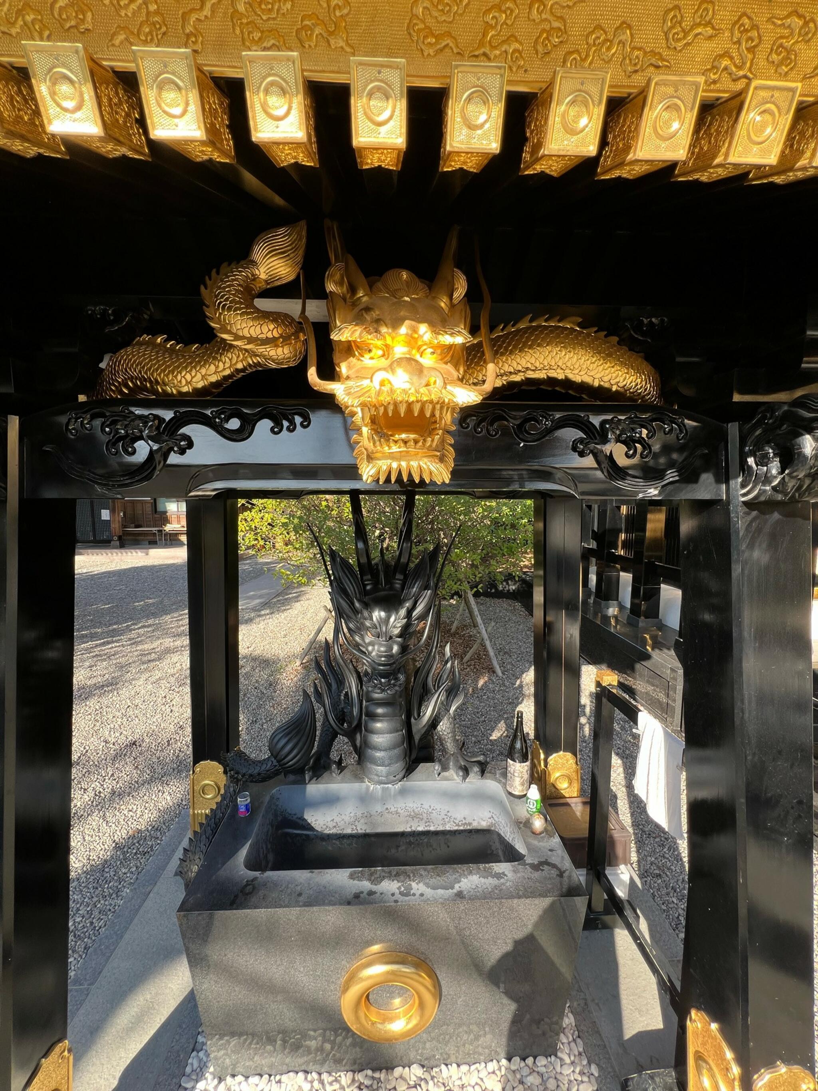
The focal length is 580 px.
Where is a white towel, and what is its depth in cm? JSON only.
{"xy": [660, 774], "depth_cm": 190.8}
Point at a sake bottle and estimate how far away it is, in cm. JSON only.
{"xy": [518, 760], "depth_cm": 198.8}
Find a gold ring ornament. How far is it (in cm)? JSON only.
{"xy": [406, 1004], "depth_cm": 163.4}
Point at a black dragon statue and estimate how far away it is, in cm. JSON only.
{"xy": [376, 670], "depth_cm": 198.0}
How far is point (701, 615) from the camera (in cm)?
123.9
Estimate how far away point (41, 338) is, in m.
1.25
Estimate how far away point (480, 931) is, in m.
1.57
